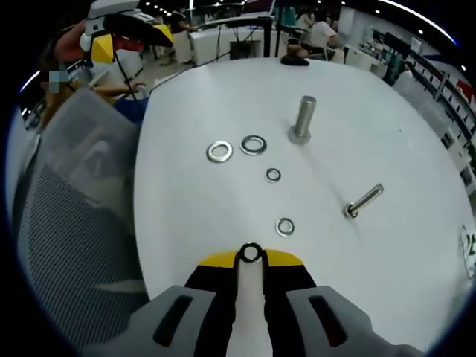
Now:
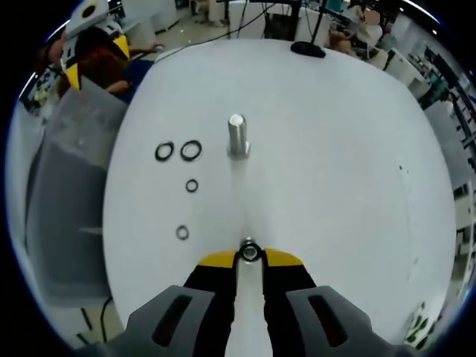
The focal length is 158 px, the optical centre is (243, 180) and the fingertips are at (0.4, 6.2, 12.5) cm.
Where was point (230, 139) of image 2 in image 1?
[298, 123]
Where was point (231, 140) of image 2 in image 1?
[299, 123]
